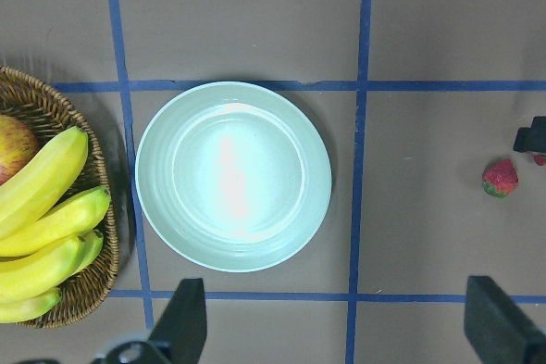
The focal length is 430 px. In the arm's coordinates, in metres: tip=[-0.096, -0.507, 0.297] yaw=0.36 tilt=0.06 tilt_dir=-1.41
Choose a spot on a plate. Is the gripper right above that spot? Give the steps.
Plate: at (232, 174)
Spot straight below the gripper: (324, 147)
Offset right in the picture ≈ -0.096 m
Offset up in the picture ≈ -0.030 m
Picture right, in the arm's axes = (cos(yaw), sin(yaw)) = (cos(0.36), sin(0.36)) = (0.936, 0.352)
Picture up, in the arm's axes = (-sin(yaw), cos(yaw)) = (-0.352, 0.936)
Move = offset right × picture right + offset up × picture up = -0.096 × (0.936, 0.352) + (-0.030) × (-0.352, 0.936) = (-0.079, -0.062) m
Goal = tip + move = (-0.096, -0.507) + (-0.079, -0.062) = (-0.175, -0.569) m
Distance to move = √((-0.079)² + (-0.062)²) = 0.100 m
Lined up (within 0.02 m)? 0.100 ≥ 0.02, so no
